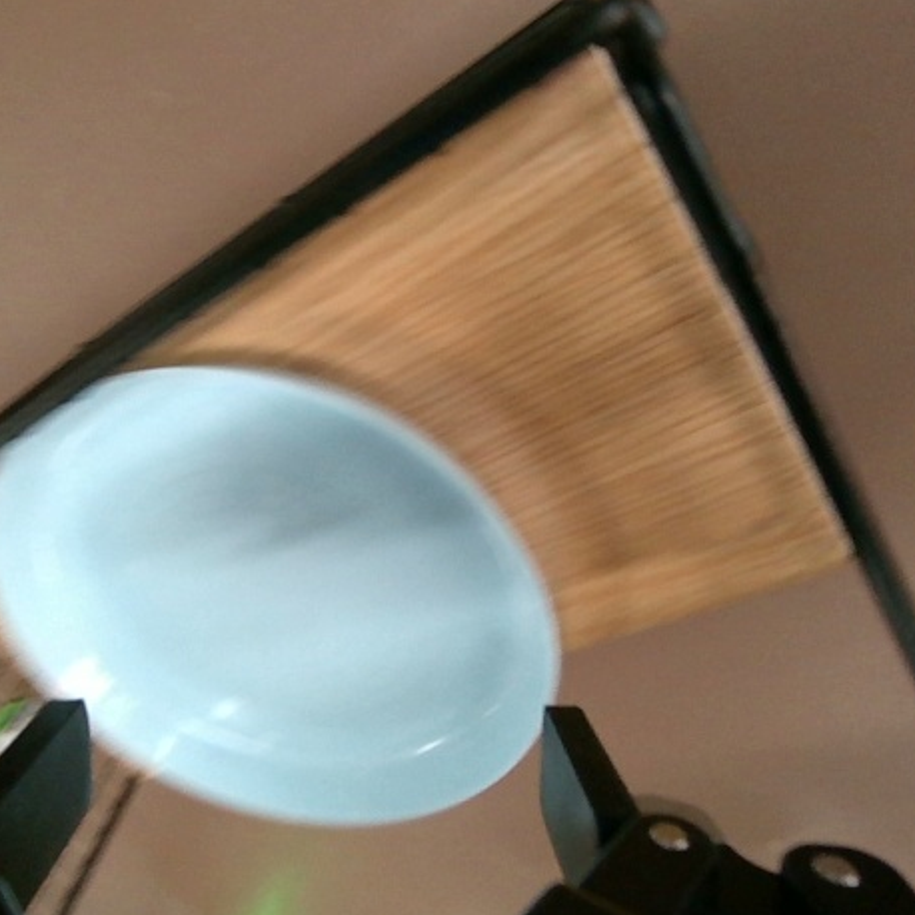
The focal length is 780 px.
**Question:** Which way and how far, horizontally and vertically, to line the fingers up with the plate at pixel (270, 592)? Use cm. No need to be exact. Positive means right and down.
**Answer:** [-2, 0]

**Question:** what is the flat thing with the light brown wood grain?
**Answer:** it looks like a wooden board or panel.

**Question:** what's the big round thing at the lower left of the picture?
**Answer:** a shallow dish or plate

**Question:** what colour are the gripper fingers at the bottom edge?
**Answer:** black or dark grey

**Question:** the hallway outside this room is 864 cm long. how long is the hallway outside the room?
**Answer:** the hallway is 864 cm long.

